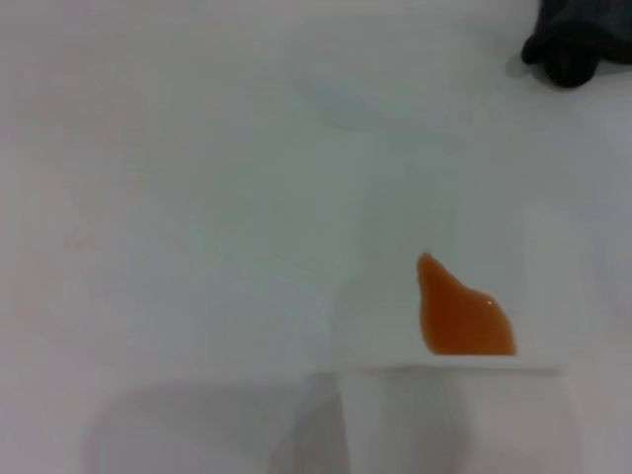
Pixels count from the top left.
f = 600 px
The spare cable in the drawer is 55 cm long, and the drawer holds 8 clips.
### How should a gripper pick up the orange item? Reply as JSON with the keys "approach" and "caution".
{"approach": "Come in from the uncovered side and close gently on the exposed part", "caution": "Its lower part is hidden behind a pale straight edge, so check its full shape before lifting"}

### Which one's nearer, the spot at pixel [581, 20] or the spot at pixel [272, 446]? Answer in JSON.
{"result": "spot at pixel [272, 446]"}

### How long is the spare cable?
55 cm

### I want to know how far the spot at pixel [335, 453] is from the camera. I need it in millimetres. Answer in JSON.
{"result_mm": 226}

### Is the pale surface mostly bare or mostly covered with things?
Mostly bare

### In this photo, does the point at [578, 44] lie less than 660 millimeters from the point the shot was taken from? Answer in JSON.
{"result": true}

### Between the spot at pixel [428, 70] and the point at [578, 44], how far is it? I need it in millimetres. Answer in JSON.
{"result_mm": 68}

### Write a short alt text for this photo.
A blurry view of a pale surface with an orange item partly hidden behind a pale straight edge and a dark object in the top corner.

